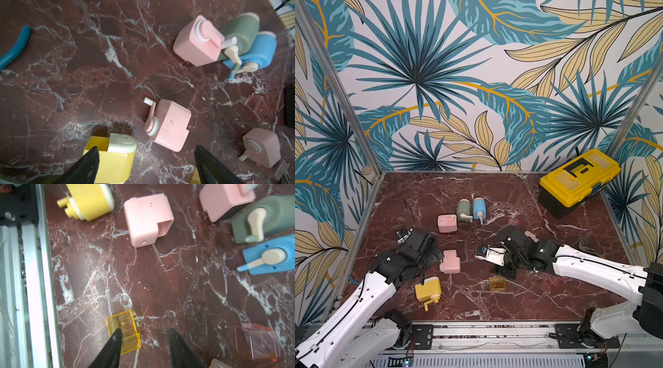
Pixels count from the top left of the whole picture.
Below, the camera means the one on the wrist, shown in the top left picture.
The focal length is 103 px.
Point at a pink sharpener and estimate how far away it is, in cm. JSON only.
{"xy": [169, 125], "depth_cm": 18.5}
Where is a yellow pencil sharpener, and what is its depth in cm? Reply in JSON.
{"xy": [114, 160], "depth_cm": 16.5}
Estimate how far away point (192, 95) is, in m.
0.266
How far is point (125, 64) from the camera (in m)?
0.214
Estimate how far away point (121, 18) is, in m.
0.210
